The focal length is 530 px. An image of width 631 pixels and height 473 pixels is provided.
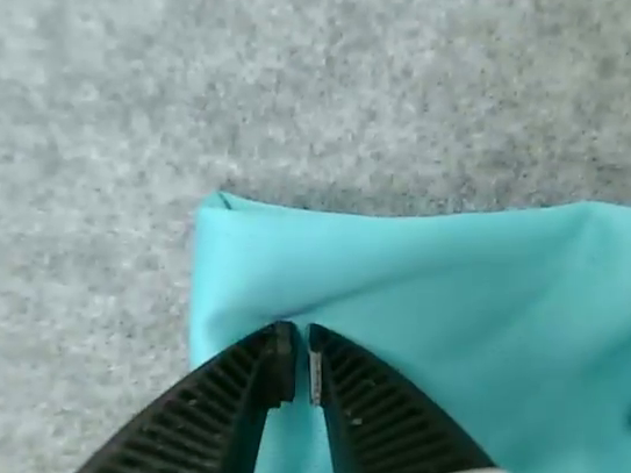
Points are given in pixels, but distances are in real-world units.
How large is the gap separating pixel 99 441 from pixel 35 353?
26mm

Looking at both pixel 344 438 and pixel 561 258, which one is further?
pixel 561 258

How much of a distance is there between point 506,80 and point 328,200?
45 mm

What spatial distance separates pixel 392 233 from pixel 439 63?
3.6cm

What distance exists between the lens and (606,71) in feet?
0.370

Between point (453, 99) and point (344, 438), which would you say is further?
point (453, 99)

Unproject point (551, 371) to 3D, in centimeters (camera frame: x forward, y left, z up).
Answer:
(12.5, -5.5, -3.2)

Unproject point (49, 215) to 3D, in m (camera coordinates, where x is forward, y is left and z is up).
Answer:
(0.111, 0.056, 0.004)

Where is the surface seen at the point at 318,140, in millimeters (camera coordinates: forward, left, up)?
(112, -1, 20)

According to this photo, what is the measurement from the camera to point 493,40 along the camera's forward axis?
110 mm

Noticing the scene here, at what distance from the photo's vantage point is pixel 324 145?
0.368 ft

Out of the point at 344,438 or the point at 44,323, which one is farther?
the point at 44,323

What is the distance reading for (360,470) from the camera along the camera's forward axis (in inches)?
3.32

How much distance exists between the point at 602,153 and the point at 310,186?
64 millimetres

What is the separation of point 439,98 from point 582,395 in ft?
0.256

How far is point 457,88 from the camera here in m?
0.111

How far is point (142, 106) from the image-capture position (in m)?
0.108

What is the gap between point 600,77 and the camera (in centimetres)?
11.3

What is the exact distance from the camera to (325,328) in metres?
0.120

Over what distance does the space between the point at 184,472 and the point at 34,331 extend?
0.057 meters

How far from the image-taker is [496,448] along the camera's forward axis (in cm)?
12.8
